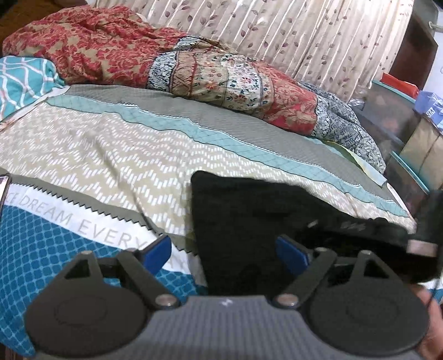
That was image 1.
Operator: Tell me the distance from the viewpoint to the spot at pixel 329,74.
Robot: 1190 mm
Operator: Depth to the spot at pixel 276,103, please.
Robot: 678 mm
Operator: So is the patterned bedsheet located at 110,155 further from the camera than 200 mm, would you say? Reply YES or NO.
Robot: YES
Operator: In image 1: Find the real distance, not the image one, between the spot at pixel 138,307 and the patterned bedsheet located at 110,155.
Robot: 290 mm
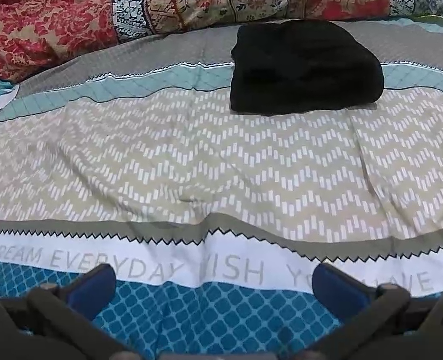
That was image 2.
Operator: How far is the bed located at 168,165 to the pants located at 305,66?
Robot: 214 mm
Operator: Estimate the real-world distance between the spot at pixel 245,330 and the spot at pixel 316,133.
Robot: 249 mm
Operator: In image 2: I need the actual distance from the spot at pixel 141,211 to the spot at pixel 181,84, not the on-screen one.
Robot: 261 mm
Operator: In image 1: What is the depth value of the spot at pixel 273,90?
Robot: 664 mm
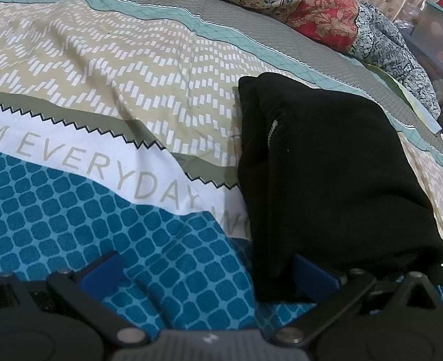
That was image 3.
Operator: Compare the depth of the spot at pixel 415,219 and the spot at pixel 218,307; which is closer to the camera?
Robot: the spot at pixel 218,307
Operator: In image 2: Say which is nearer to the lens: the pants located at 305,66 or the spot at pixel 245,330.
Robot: the spot at pixel 245,330
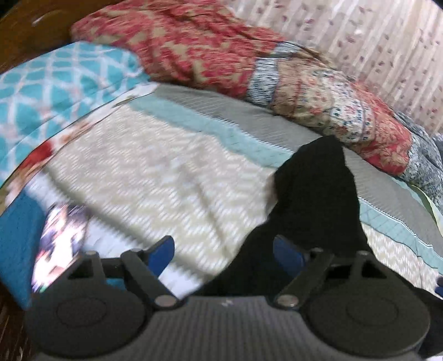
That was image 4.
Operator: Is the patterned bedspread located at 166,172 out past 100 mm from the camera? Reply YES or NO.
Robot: YES
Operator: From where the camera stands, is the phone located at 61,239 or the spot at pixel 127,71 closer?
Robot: the phone located at 61,239
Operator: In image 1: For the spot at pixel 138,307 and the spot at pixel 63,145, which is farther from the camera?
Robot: the spot at pixel 63,145
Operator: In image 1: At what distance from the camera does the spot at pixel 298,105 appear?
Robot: 706 mm
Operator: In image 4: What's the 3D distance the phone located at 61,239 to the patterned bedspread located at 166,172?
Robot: 200 mm
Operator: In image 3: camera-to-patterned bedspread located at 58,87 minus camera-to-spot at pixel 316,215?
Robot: 36 mm
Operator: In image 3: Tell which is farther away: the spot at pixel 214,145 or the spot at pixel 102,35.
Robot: the spot at pixel 102,35
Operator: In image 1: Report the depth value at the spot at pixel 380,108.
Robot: 1047 mm
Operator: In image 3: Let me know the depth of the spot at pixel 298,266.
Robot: 125 mm
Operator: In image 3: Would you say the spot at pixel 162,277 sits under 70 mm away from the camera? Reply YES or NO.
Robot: NO
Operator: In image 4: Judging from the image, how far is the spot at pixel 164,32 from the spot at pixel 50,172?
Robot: 574 mm
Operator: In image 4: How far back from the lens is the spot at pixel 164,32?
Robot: 521 mm
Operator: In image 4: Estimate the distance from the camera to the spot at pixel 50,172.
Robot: 257 mm
